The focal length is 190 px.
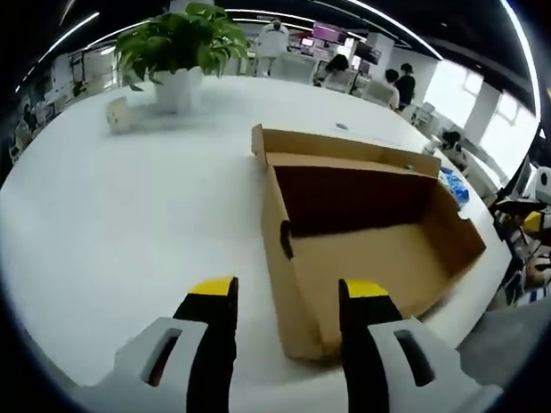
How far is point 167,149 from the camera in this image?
31.0 cm

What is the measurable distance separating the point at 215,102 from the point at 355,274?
56.2cm

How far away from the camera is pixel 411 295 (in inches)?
7.12

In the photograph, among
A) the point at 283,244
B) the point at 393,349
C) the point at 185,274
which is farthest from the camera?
the point at 185,274

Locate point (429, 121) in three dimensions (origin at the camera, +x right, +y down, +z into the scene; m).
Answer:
(3.785, -2.111, 3.192)

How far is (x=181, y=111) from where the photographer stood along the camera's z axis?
1.394 ft

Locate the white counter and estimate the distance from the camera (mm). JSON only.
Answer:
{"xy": [125, 226], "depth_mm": 192}

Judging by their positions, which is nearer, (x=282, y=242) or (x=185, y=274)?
(x=282, y=242)

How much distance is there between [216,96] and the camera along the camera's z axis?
1.757 ft

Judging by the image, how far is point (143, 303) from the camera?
14.1 centimetres

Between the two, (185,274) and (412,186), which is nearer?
(185,274)

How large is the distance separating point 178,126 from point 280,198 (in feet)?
1.197

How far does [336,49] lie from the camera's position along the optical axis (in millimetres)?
2590

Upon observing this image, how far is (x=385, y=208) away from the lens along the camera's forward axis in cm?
25.5

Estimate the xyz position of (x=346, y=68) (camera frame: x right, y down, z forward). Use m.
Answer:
(1.036, -2.053, 2.143)

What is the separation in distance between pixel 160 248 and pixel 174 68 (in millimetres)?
393

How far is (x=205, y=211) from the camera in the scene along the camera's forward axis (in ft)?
0.763

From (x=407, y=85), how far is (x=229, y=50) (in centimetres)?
366.6
